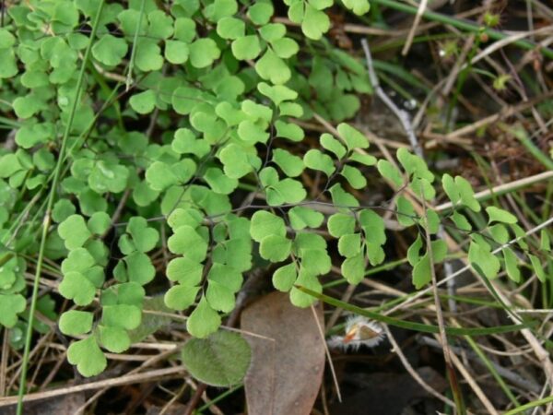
| the green foliage at x=217, y=358 depth | 0.315m. |
| the small green leaflet cluster at x=93, y=280 distance from viewpoint | 0.297m. |
| nearer item, the white dry stick at x=390, y=102 vs the point at x=228, y=18 | The point at x=228, y=18. |
| the point at x=153, y=43 observed depth | 0.326m. |
